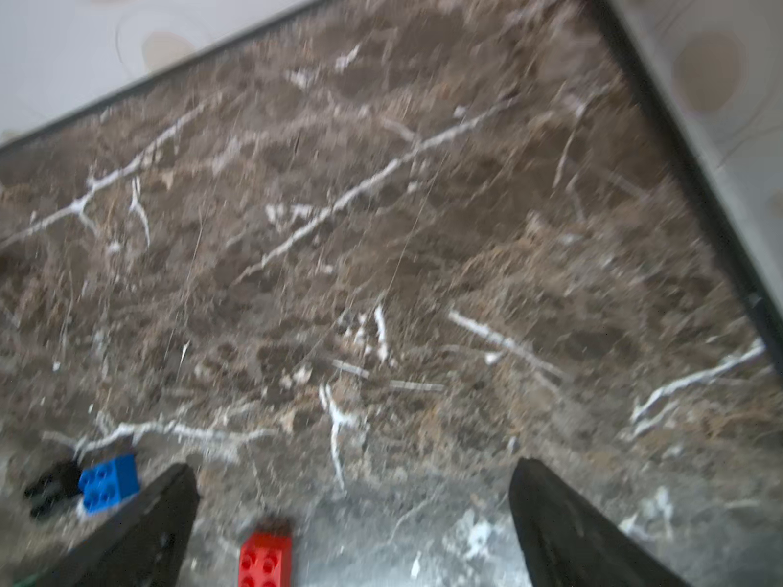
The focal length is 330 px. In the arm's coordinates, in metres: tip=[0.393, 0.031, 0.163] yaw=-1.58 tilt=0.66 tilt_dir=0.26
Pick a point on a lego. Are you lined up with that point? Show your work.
Lego: at (267, 551)
Going straight down, the gripper lands at: (401, 401)
Gap right in the image ≈ -0.095 m
Gap up in the image ≈ -0.096 m
Image right, in the arm's axes = (cos(yaw), sin(yaw)) = (cos(-1.58), sin(-1.58)) = (-0.009, -1.000)
Image up, in the arm's axes = (-sin(yaw), cos(yaw)) = (1.000, -0.009)
Move = gap right × image right + gap up × image up = -0.095 × (-0.009, -1.000) + (-0.096) × (1.000, -0.009) = (-0.095, 0.096) m
Target = tip + move = (0.393, 0.031) + (-0.095, 0.096) = (0.298, 0.127) m
Length of the move = √((-0.095)² + 0.096²) = 0.135 m
Lined up (within 0.02 m)? 0.135 ≥ 0.02, so no
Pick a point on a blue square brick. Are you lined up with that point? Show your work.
Blue square brick: at (110, 480)
Going straight down, the gripper lands at: (401, 401)
Gap right in the image ≈ -0.229 m
Gap up in the image ≈ -0.061 m
Image right, in the arm's axes = (cos(yaw), sin(yaw)) = (cos(-1.58), sin(-1.58)) = (-0.009, -1.000)
Image up, in the arm's axes = (-sin(yaw), cos(yaw)) = (1.000, -0.009)
Move = gap right × image right + gap up × image up = -0.229 × (-0.009, -1.000) + (-0.061) × (1.000, -0.009) = (-0.059, 0.230) m
Target = tip + move = (0.393, 0.031) + (-0.059, 0.230) = (0.334, 0.261) m
Length of the move = √((-0.059)² + 0.230²) = 0.237 m
Lined up (within 0.02 m)? 0.237 ≥ 0.02, so no
